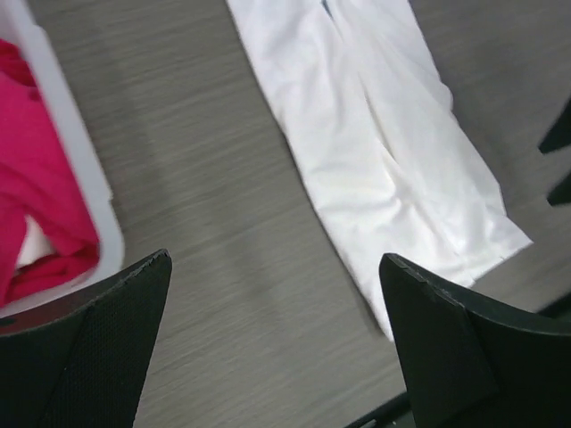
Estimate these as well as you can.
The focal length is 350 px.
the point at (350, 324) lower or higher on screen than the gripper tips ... lower
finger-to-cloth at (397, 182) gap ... 27.5 cm
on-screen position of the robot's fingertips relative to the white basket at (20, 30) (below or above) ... below
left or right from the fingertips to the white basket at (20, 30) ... left
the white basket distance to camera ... 24.7 cm
